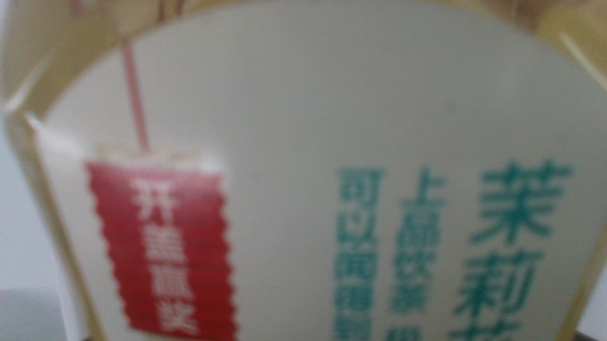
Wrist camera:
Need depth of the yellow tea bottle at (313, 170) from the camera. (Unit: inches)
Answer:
4.6 inches
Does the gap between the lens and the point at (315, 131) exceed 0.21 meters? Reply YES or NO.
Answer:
NO
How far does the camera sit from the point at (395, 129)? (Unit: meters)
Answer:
0.167 meters
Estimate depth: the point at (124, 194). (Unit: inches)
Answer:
6.1 inches
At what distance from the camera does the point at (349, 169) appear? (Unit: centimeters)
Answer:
11.1 centimeters
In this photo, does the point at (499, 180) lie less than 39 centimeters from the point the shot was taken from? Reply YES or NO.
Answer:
YES
